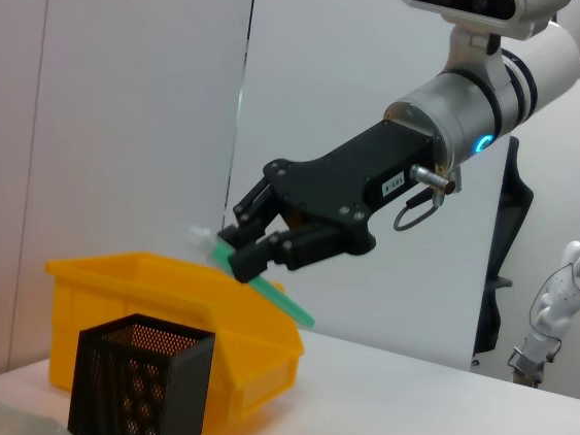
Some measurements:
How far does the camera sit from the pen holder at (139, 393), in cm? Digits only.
41.3

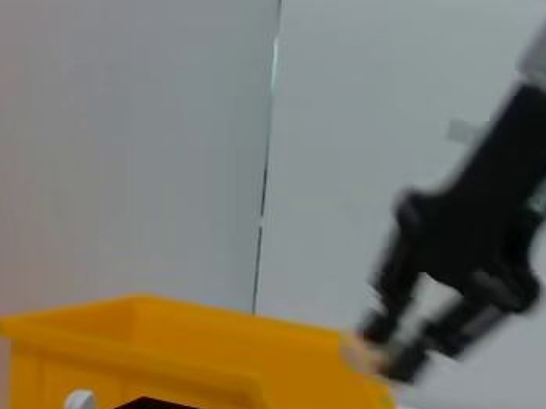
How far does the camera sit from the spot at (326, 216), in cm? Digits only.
94.4

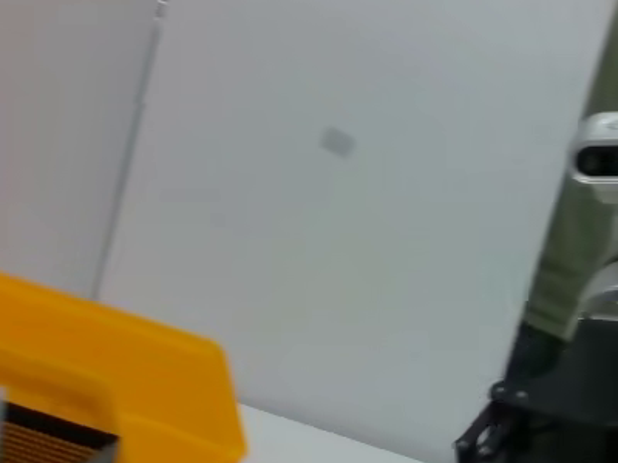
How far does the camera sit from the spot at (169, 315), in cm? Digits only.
91.4

